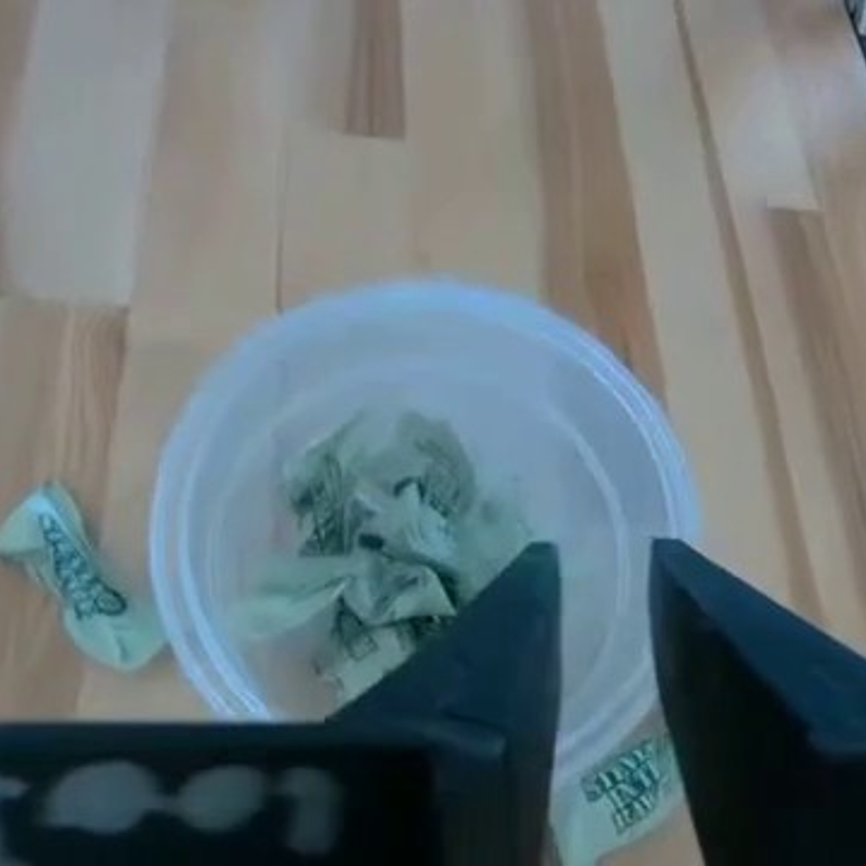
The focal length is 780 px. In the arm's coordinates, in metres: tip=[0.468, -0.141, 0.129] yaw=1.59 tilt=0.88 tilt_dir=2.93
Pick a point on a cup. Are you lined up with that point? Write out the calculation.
Cup: at (573, 458)
Where the gripper would land if lowered straight down: (461, 722)
Offset right in the image ≈ 0.012 m
Offset up in the image ≈ 0.050 m
Image right, in the arm's axes = (cos(yaw), sin(yaw)) = (cos(1.59), sin(1.59)) = (-0.019, 1.000)
Image up, in the arm's axes = (-sin(yaw), cos(yaw)) = (-1.000, -0.019)
Move = offset right × image right + offset up × image up = 0.012 × (-0.019, 1.000) + 0.050 × (-1.000, -0.019) = (-0.050, 0.011) m
Target = tip + move = (0.468, -0.141) + (-0.050, 0.011) = (0.418, -0.130) m
Length of the move = √((-0.050)² + 0.011²) = 0.051 m
Lined up (within 0.02 m)? 0.051 ≥ 0.02, so no
